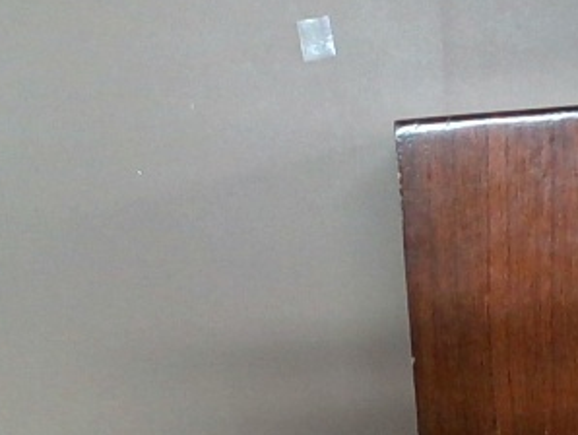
What's the distance from my viewpoint to the small pale scrap seen at (319, 39) (centimeters)? Number only.
55.4

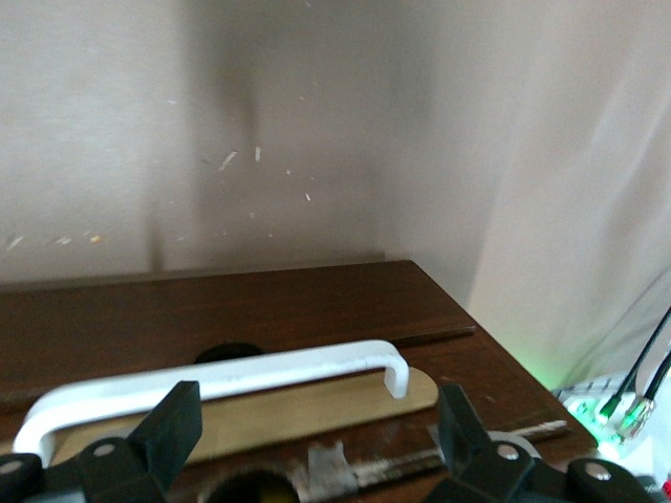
What's the distance from my viewpoint to the handle seen at (210, 383) (centimeters)? Number only.
17.0

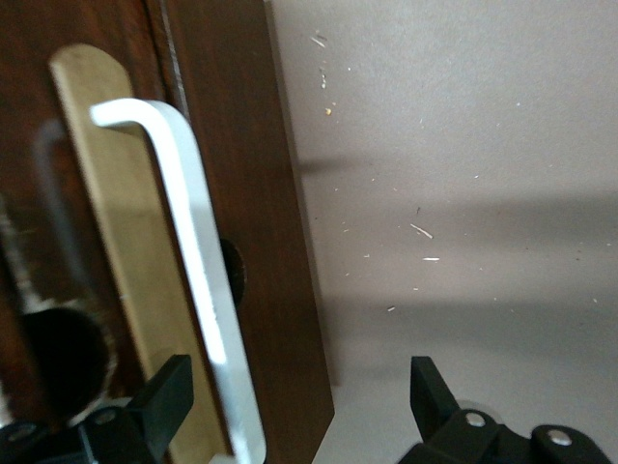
What's the distance from my viewpoint to the bar seen at (209, 289) (centimeters)? Number only.
13.5

